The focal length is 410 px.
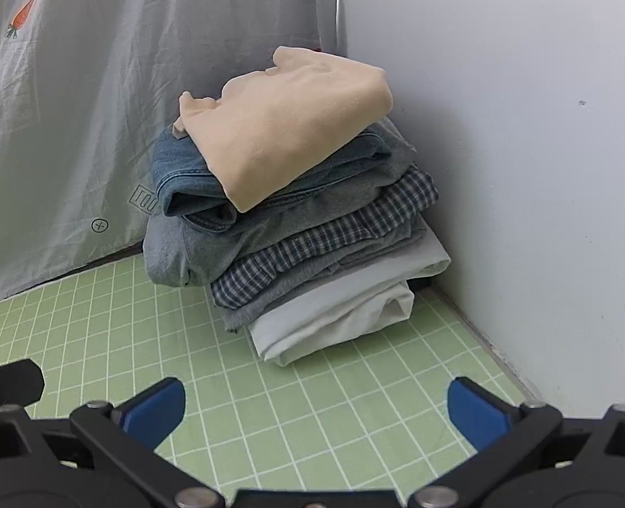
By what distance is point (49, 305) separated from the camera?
59.8 cm

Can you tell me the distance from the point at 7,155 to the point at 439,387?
2.321 ft

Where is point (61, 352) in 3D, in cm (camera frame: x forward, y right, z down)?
(50.2, -36.6, 13.7)

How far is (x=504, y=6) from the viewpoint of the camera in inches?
10.25

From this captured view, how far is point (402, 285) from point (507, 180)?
0.171 m

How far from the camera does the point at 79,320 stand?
559mm

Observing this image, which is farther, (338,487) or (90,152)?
(90,152)

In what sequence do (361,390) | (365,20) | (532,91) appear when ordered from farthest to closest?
1. (365,20)
2. (361,390)
3. (532,91)

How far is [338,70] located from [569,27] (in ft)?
0.688

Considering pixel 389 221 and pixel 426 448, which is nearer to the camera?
pixel 426 448

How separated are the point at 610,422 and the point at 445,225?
0.409 metres

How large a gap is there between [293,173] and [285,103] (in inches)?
2.44

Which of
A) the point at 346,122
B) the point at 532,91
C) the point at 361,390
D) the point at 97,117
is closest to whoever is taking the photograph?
the point at 532,91

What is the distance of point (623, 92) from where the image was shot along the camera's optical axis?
188 mm

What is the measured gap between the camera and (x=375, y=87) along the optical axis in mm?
328

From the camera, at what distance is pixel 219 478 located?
0.346 meters

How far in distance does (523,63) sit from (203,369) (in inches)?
18.04

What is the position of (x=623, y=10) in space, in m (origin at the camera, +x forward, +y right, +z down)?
(0.159, 0.185, -0.151)

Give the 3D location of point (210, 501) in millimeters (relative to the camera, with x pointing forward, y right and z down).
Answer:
(52, -16, 37)

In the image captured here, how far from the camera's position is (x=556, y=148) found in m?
0.267

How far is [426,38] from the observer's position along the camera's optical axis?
1.252 ft

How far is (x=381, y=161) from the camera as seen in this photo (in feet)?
1.324

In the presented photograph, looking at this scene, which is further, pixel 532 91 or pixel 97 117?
pixel 97 117
